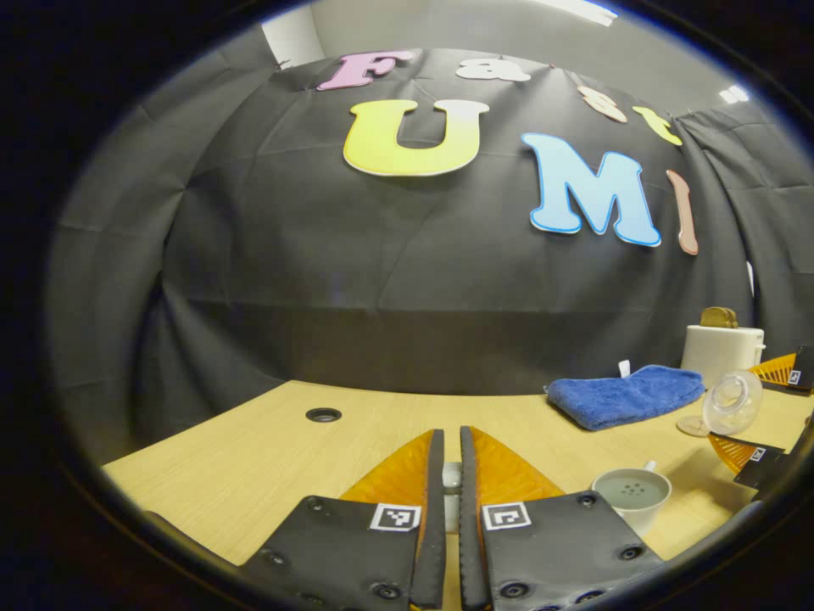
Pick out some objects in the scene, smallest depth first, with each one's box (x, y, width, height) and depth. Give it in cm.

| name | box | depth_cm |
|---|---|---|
| blue towel | [547, 365, 158, 66] | 41.5 |
| yellow letter U | [343, 100, 146, 76] | 49.7 |
| blue letter M | [521, 133, 140, 114] | 53.3 |

